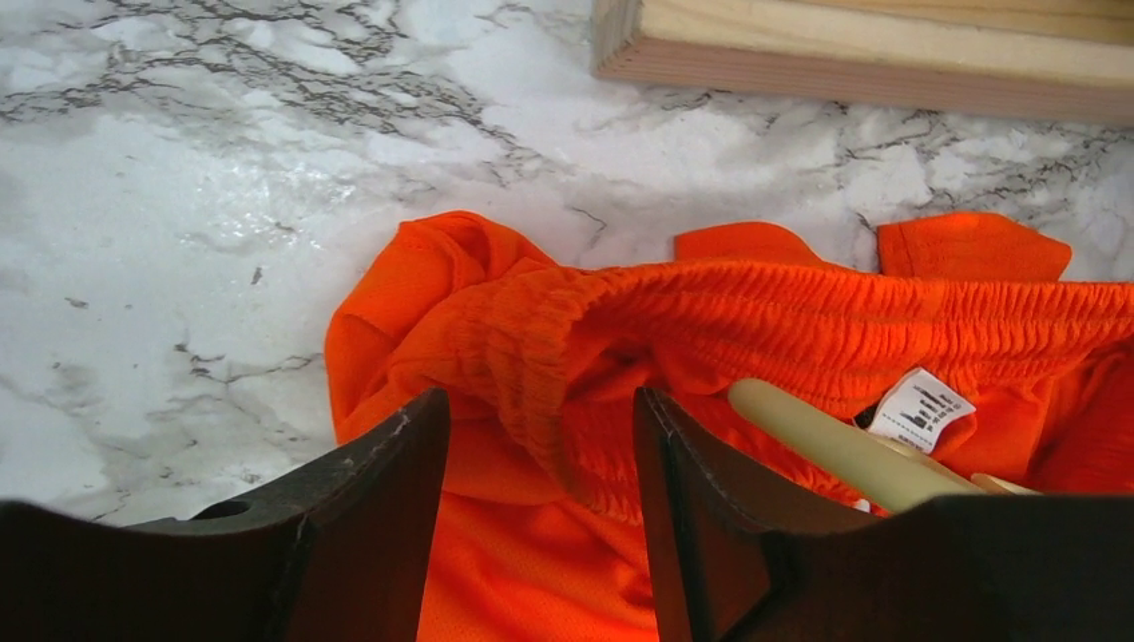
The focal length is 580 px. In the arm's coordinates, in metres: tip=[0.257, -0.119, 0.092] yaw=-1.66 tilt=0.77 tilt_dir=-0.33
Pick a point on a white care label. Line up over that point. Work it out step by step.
White care label: pixel (923, 407)
Spot straight below the gripper: (544, 401)
Gap right in the image ≈ 0.142 m
Gap up in the image ≈ -0.017 m
Image right, in the arm's axes = (cos(yaw), sin(yaw)) = (cos(-1.66), sin(-1.66)) = (-0.089, -0.996)
Image up, in the arm's axes = (-sin(yaw), cos(yaw)) = (0.996, -0.089)
Move = gap right · image right + gap up · image up = 0.142 · (-0.089, -0.996) + (-0.017) · (0.996, -0.089) = (-0.030, -0.140) m
Target = tip + move = (0.257, -0.119) + (-0.030, -0.140) = (0.227, -0.259) m
Length of the move = √((-0.030)² + (-0.140)²) = 0.143 m
Lined up before moving (within 0.02 m)? 0.143 ≥ 0.02, so no
